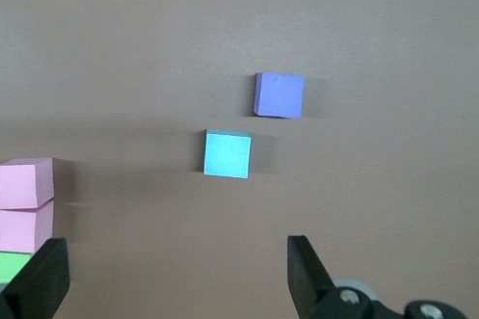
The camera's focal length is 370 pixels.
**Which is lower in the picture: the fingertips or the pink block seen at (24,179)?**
In the picture, the fingertips appear lower than the pink block seen at (24,179).

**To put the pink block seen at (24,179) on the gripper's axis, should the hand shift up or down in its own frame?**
Move down.

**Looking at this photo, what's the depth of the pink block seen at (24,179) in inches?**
That's 20.6 inches.

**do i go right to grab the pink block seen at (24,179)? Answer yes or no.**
no

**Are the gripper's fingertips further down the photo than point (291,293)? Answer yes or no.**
No.

